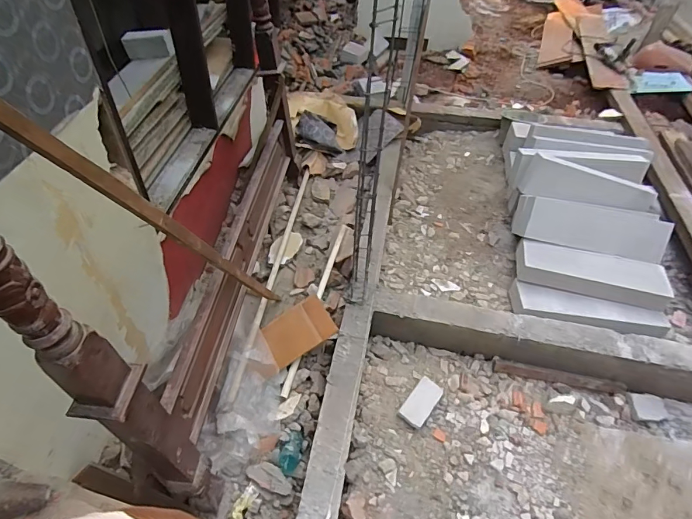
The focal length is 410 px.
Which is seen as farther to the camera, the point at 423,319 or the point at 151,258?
the point at 423,319

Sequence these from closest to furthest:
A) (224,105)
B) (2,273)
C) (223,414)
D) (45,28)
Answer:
(2,273)
(45,28)
(223,414)
(224,105)

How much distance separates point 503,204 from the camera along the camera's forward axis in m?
2.58

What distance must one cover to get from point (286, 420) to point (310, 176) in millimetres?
1557

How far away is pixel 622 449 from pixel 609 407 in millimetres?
171

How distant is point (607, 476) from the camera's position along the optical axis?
5.464 feet

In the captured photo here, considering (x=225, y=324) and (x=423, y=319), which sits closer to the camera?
(x=225, y=324)

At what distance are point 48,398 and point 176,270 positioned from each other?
81.8 centimetres

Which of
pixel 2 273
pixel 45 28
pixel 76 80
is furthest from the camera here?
pixel 76 80

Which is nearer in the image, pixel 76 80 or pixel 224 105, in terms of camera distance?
pixel 76 80

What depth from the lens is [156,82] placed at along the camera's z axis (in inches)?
66.37

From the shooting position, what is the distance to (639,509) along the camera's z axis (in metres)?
1.59

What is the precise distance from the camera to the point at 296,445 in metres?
1.59

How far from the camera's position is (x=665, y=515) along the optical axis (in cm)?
158.8

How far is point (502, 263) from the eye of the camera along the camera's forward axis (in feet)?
7.64

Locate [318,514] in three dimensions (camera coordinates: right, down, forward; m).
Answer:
(-0.092, 0.806, 1.303)

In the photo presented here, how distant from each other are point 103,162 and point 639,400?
2286 millimetres

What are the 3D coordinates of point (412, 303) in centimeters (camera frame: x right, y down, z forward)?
(29.7, 19.9, 193.0)

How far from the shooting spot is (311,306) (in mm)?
1875

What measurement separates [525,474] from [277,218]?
169.2 centimetres

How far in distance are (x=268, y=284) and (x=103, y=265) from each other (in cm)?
92.6

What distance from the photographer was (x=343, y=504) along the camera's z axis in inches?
57.78

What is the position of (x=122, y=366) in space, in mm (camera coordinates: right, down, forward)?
(-493, 235, 864)
